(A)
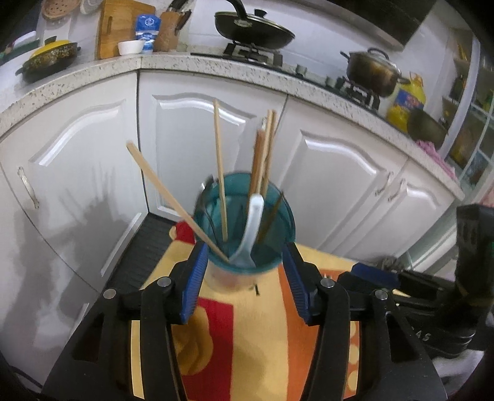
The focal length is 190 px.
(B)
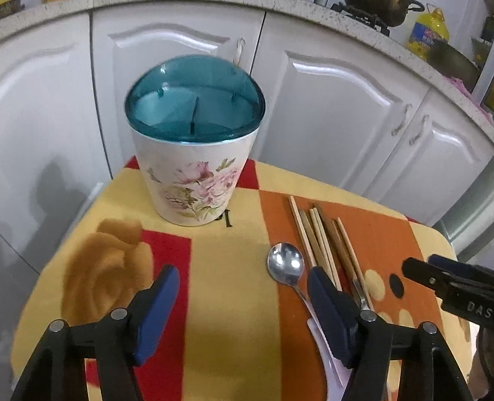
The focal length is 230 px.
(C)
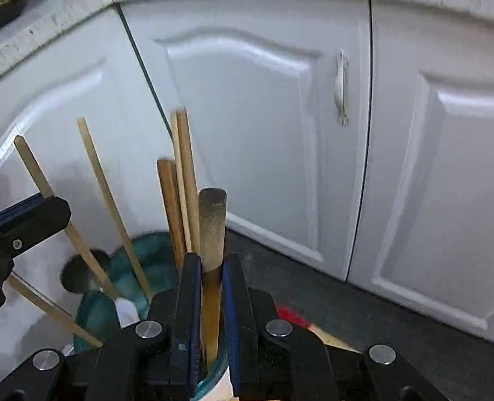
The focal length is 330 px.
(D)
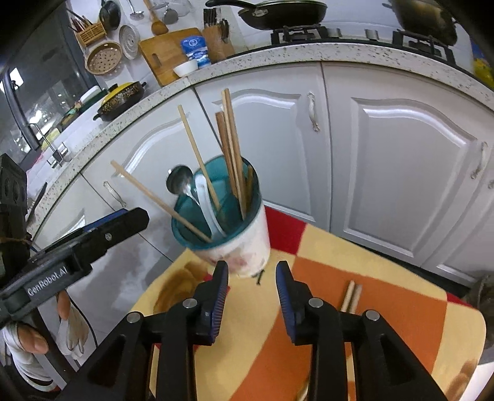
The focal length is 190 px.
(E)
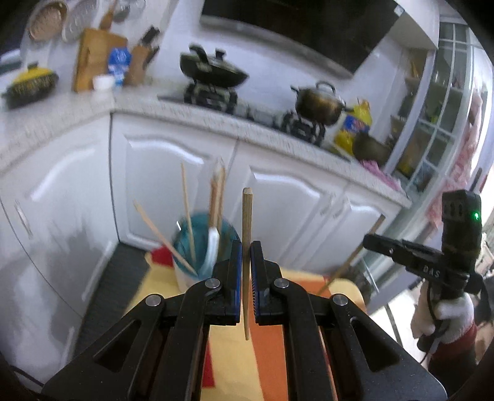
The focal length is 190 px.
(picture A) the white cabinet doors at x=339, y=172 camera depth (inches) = 20.9
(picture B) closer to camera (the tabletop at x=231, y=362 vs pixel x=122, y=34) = tabletop at x=231, y=362
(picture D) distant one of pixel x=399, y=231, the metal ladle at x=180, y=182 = pixel x=399, y=231
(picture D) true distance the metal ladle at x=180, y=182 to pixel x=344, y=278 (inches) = 10.1
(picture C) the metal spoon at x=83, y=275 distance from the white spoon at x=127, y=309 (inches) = 2.1
